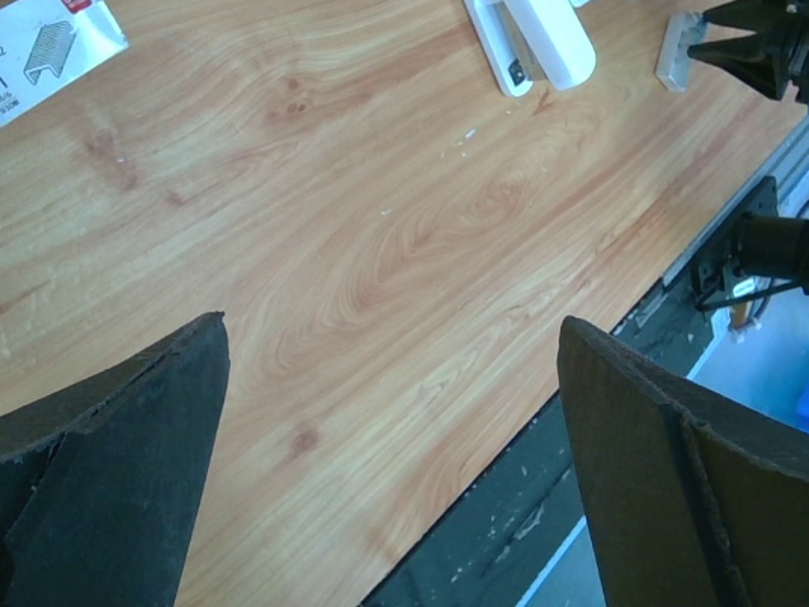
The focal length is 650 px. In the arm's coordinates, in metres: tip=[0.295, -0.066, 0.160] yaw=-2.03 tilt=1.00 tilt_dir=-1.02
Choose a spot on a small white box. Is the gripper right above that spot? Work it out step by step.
Small white box: pixel (45, 38)
Going straight down, the gripper lands at: (148, 260)
Gap right in the image ≈ -0.040 m
Gap up in the image ≈ 0.079 m
Image right, in the arm's axes = (cos(yaw), sin(yaw)) = (cos(-2.03), sin(-2.03)) = (-0.443, -0.896)
Image up, in the arm's axes = (-sin(yaw), cos(yaw)) = (0.896, -0.443)
Move = gap right * image right + gap up * image up = -0.040 * (-0.443, -0.896) + 0.079 * (0.896, -0.443) = (0.089, 0.001) m
Target = tip + move = (0.295, -0.066) + (0.089, 0.001) = (0.384, -0.065) m
Distance to move = sqrt(0.089^2 + 0.001^2) = 0.089 m
Lined up (within 0.02 m)? 0.089 >= 0.02, so no
